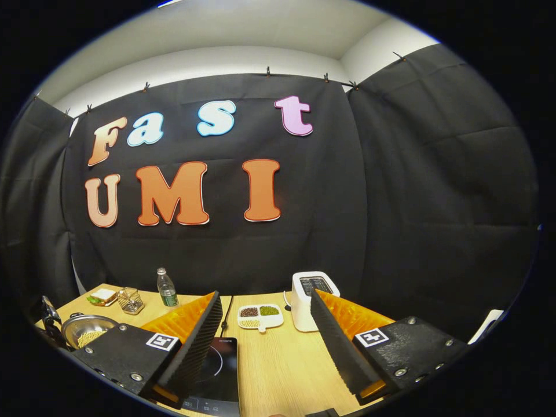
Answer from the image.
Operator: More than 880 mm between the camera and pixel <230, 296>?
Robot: no
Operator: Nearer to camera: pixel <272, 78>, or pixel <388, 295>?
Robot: pixel <388, 295>
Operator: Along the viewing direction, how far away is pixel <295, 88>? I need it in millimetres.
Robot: 849
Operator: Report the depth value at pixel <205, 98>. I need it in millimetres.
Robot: 749
